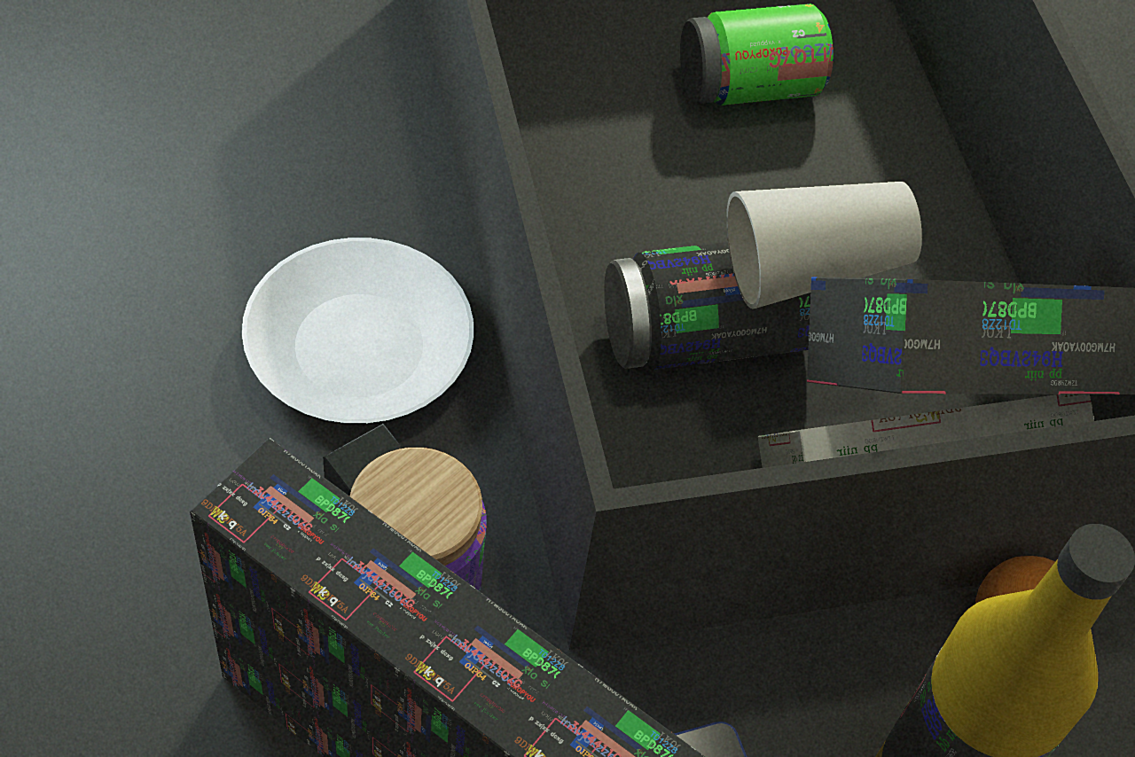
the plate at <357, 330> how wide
0.154 metres

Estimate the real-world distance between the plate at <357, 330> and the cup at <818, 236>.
0.325 metres

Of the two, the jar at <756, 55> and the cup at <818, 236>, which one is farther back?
the jar

